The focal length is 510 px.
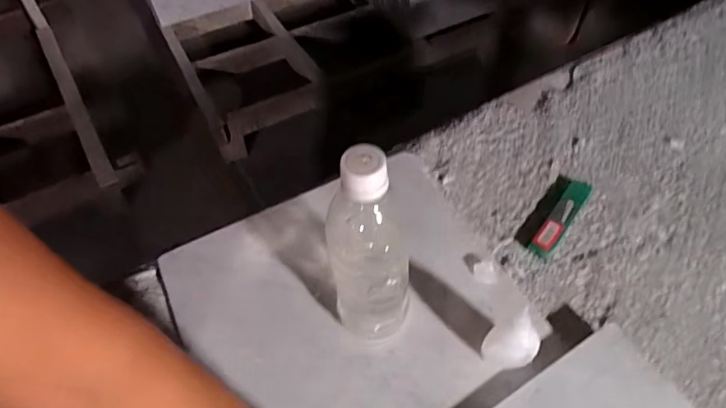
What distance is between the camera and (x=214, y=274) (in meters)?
0.511

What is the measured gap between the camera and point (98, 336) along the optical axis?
9.72 inches

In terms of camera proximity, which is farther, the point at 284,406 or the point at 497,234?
the point at 497,234

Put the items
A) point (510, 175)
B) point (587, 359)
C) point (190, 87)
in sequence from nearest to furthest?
1. point (587, 359)
2. point (510, 175)
3. point (190, 87)

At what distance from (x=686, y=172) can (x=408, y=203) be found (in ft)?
1.100

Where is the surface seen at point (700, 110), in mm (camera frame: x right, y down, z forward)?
(447, -123, 657)

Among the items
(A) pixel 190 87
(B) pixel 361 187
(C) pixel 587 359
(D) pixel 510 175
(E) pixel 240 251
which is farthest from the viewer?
(A) pixel 190 87

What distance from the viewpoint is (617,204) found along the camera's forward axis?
56.1 cm

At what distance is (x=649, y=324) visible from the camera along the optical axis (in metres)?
0.477

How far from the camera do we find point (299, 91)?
5.959 ft

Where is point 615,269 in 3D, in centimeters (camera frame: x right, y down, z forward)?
(25.9, 6.7, 51.4)

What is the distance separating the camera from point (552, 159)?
612mm

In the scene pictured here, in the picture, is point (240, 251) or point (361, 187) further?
point (240, 251)

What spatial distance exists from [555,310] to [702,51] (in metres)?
0.513

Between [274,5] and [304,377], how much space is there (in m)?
2.150

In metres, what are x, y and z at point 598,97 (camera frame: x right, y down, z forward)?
(0.319, -0.144, 0.677)

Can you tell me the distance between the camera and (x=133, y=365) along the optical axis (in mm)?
257

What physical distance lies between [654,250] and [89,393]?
519 mm

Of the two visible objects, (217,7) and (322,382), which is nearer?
(322,382)

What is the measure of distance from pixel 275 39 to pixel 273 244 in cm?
160.6

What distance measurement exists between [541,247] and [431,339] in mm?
159

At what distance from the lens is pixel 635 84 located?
689mm

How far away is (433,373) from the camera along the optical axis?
449 mm
